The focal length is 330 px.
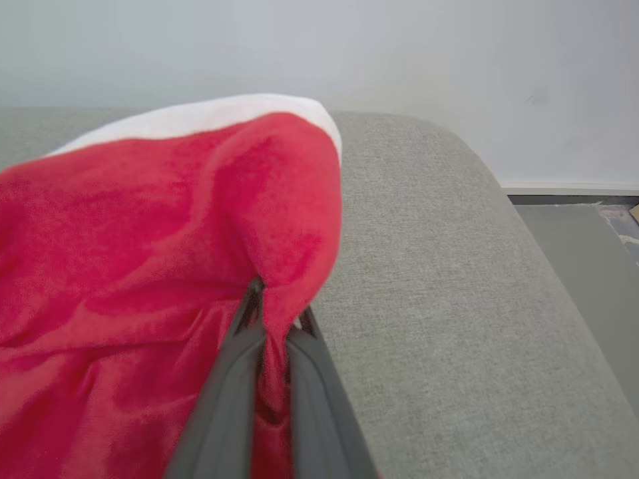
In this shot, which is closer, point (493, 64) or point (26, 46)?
point (26, 46)

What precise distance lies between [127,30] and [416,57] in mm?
322

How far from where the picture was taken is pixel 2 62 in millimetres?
282

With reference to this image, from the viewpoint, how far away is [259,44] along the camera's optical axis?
0.34m

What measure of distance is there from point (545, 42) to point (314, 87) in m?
0.29

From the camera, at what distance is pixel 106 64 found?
1.037 ft

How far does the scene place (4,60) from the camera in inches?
11.09

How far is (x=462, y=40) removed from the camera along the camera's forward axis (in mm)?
399

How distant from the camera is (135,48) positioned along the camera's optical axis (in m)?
0.31

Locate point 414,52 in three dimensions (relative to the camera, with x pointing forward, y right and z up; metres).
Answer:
(0.397, 0.110, 0.220)

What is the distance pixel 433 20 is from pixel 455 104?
5.58 inches

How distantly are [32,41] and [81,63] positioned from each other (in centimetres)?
4.5

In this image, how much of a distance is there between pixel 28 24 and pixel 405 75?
1.348ft

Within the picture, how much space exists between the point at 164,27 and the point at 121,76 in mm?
75

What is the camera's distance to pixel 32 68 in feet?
0.97

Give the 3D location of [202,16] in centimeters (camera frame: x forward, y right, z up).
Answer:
(30.6, -11.4, 21.9)

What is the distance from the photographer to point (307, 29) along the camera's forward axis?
1.129 feet

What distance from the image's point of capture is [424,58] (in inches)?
16.03

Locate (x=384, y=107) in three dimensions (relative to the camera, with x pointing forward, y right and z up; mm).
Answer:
(460, 87, 180)
